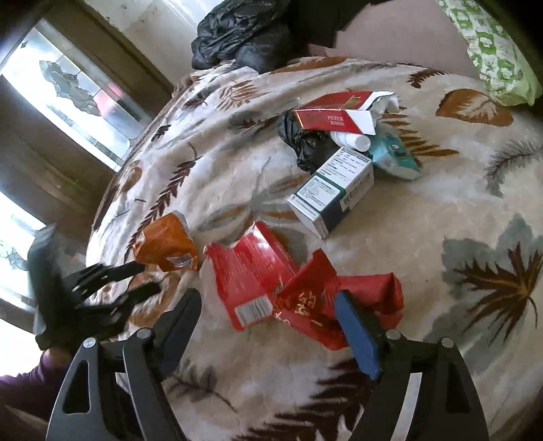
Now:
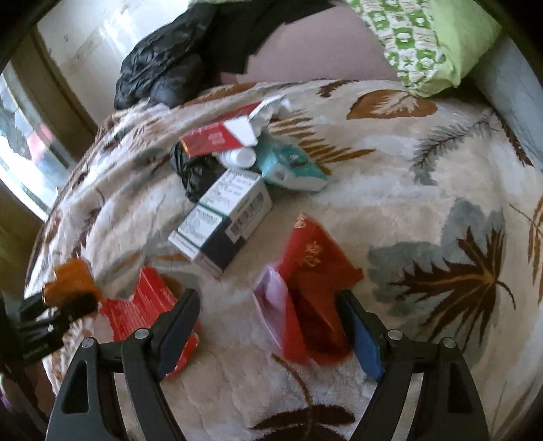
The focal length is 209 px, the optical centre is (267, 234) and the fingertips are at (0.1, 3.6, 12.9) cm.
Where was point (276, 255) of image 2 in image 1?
[374, 228]
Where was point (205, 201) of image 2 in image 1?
[322, 173]
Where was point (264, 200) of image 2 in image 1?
[370, 179]
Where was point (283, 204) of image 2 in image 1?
[382, 184]
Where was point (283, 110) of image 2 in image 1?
[391, 106]
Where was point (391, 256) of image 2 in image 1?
[459, 249]
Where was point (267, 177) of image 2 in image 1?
[377, 163]
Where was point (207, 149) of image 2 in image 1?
[325, 127]
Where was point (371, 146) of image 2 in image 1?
[456, 147]
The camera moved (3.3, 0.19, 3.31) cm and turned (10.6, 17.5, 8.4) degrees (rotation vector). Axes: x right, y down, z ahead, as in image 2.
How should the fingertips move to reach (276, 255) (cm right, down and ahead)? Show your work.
Same point in image 1: (374, 228)
Lens distortion: too large to triangulate
Estimated depth ~ 14.5 cm
Right of the camera = (x - centre x) * depth / focal length = (276 - 267) * 14.5 / 209 = 0.6 cm
Down from the camera = (y - centre y) * depth / focal length = (255 - 234) * 14.5 / 209 = 1.5 cm
Offset = (right, down, depth) - fingertips = (0.6, 1.5, 14.5) - (0.1, 3.6, 12.9) = (0.5, -2.1, 1.6) cm
Between the fingers? no
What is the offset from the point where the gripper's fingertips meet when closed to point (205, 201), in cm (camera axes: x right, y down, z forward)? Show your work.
Same point in image 1: (322, 173)
Lens distortion: too large to triangulate
Estimated depth ~ 14.6 cm
Right of the camera ~ -4.5 cm
Down from the camera ~ -2.4 cm
Offset = (right, down, depth) - fingertips = (-4.5, -2.4, 14.6) - (0.1, 3.6, 12.9) = (-4.6, -6.0, 1.7) cm
Between the fingers? no
